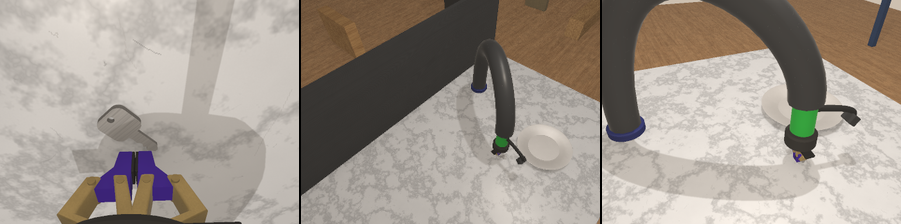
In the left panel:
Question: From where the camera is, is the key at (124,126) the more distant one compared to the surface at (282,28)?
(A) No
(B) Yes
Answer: (B)

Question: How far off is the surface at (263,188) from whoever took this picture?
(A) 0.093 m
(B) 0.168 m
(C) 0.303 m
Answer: (B)

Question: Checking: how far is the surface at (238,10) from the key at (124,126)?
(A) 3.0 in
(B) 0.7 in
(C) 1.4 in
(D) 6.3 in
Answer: (A)

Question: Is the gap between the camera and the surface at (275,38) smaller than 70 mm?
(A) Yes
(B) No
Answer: (B)

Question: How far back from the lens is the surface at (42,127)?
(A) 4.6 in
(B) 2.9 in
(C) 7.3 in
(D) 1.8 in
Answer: (A)

